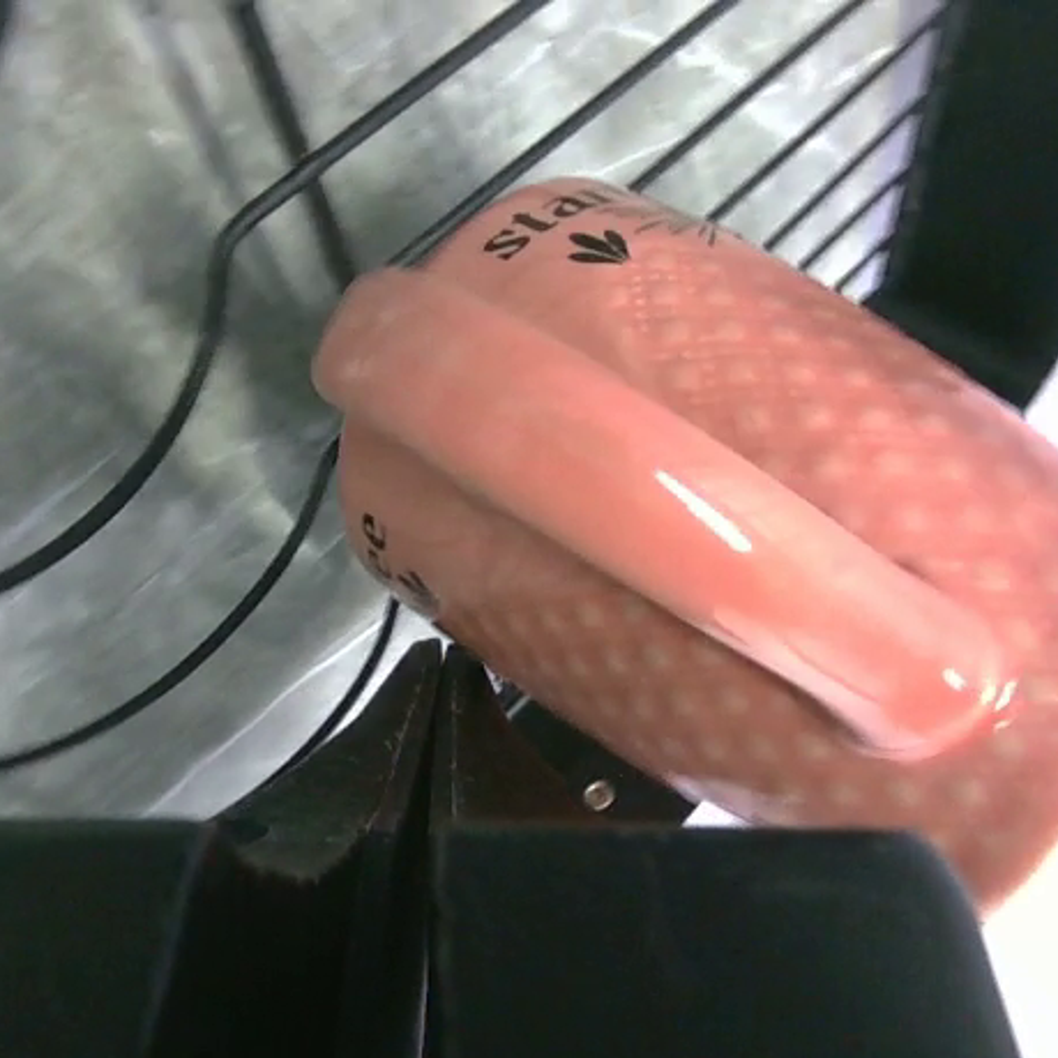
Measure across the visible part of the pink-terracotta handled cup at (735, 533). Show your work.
Physical span ~ 5.6 cm
Edge pixels: (602, 739), (875, 319)
Span in the image = sqrt((875 - 602)**2 + (739 - 319)**2) = 501 px
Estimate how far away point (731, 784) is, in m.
0.096
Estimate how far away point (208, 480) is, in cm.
13.6
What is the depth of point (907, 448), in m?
0.089
